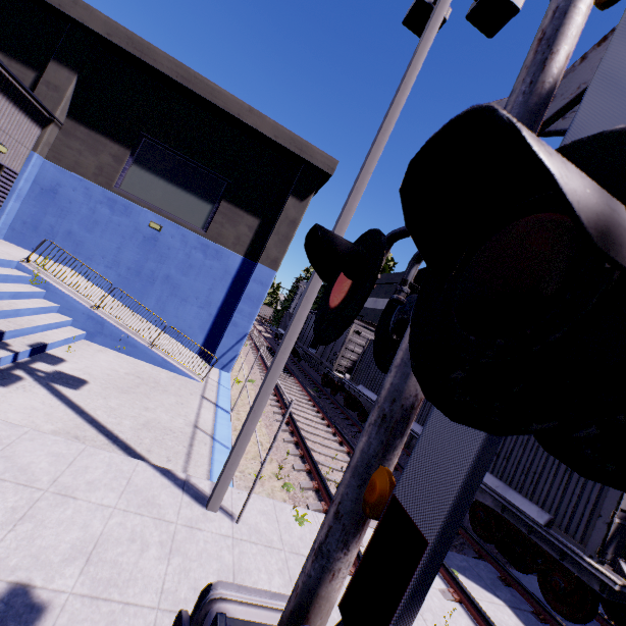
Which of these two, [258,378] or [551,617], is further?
[258,378]

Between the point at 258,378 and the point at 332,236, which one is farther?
the point at 258,378

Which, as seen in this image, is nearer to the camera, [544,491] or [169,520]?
[169,520]

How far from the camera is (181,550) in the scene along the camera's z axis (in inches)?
161

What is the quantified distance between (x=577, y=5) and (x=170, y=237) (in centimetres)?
1474

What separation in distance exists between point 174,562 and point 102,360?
23.7 ft

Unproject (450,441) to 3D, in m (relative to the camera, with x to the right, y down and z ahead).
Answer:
(0.44, 0.42, 1.05)

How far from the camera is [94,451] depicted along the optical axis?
5192 mm

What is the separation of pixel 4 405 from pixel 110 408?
1765mm

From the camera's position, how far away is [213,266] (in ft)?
48.0

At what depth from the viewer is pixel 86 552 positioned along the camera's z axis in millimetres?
3523

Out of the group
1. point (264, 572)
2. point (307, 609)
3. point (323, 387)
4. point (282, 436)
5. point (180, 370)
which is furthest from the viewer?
point (323, 387)

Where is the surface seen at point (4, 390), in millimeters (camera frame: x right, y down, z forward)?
(-5525, 1396, 5872)

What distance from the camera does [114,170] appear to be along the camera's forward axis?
13.4 m

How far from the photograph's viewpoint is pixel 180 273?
14.3 metres

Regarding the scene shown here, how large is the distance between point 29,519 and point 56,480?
73 centimetres

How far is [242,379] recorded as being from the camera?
14.7 m

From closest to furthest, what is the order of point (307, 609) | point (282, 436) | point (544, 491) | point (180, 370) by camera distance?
point (307, 609)
point (544, 491)
point (282, 436)
point (180, 370)

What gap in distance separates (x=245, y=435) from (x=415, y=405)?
430cm

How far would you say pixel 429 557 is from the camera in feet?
3.12

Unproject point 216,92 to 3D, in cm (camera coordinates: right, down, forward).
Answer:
(-392, -899, 1326)

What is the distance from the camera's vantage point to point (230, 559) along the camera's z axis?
4300mm

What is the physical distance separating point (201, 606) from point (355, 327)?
18.5 metres
